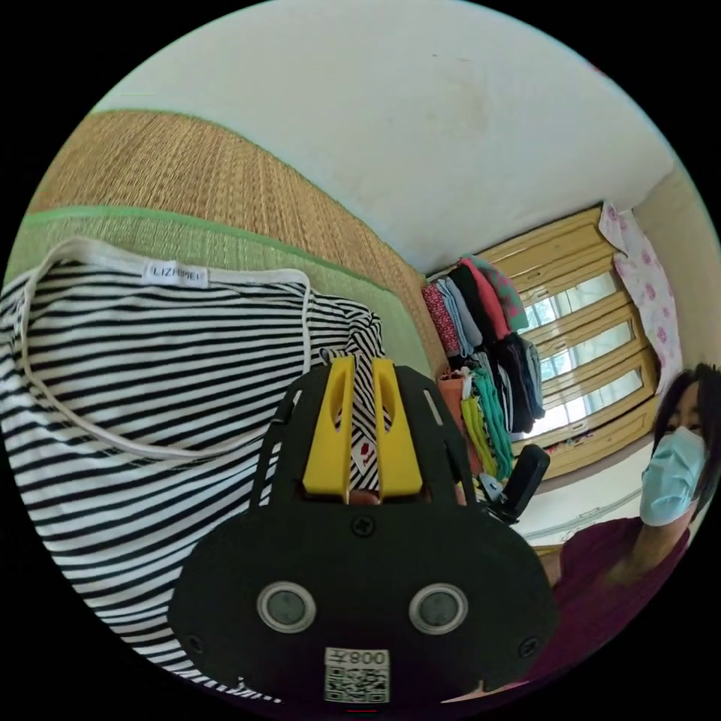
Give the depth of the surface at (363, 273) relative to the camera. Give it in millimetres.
498 millimetres.

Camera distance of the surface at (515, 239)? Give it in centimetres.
It's roughly 118.6 centimetres from the lens.

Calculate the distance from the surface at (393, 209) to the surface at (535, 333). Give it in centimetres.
136.6 centimetres

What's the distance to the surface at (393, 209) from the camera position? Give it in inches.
Somewhere near 27.1 inches.

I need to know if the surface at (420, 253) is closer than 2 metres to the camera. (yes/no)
yes

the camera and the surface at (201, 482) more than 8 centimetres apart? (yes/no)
yes

